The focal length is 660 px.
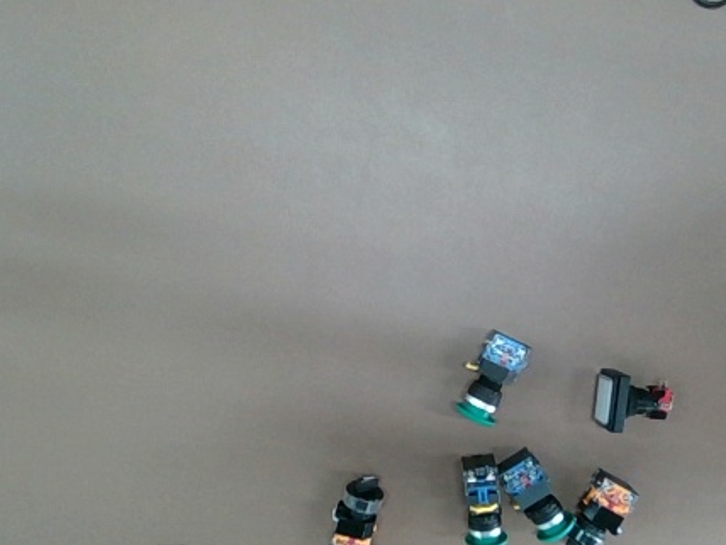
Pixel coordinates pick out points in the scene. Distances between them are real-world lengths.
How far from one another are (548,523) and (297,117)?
408 millimetres

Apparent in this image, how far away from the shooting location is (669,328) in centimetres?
55.3

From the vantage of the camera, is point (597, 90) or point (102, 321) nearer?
point (597, 90)

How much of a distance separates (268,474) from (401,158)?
306 mm

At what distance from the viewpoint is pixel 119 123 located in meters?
0.589

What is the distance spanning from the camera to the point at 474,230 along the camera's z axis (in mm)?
565

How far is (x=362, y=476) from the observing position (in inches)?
23.15

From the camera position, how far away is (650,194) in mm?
548

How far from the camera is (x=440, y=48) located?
22.00 inches

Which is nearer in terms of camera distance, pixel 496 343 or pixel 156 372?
pixel 496 343

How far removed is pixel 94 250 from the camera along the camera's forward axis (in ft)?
1.964

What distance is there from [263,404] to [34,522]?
24.5cm

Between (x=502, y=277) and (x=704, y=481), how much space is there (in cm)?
26.6

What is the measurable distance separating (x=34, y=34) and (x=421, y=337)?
0.410 meters

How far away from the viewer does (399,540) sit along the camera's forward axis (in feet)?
1.932

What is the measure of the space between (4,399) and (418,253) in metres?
0.396

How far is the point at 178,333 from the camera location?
596 mm

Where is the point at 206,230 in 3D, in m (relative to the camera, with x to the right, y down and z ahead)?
(-0.134, -0.035, 0.588)

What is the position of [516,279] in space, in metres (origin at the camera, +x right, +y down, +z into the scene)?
(0.134, 0.006, 0.564)

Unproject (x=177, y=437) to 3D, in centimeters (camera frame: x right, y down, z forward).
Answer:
(-16.7, 15.0, 60.3)
